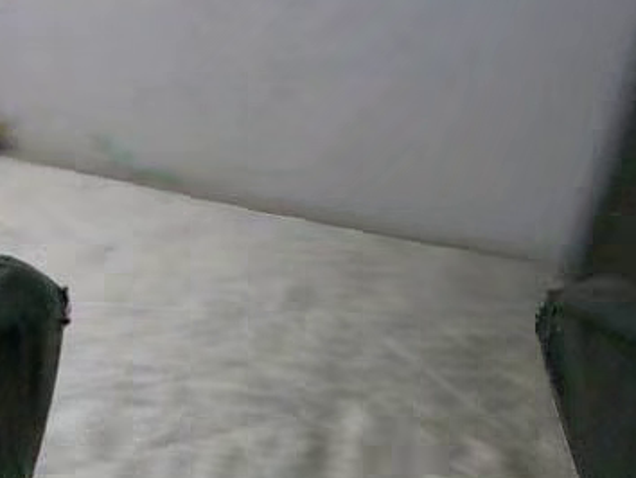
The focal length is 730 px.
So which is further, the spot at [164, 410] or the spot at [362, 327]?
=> The spot at [362, 327].
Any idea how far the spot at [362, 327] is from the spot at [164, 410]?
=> About 302 mm.
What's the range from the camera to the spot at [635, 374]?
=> About 81 mm.
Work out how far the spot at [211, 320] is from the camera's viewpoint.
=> About 893 mm.
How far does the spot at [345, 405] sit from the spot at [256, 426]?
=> About 108 mm.
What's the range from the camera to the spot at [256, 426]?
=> About 728 mm.
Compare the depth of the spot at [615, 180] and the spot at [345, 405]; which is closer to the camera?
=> The spot at [345, 405].
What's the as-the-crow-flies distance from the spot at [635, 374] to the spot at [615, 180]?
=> About 1047 mm.
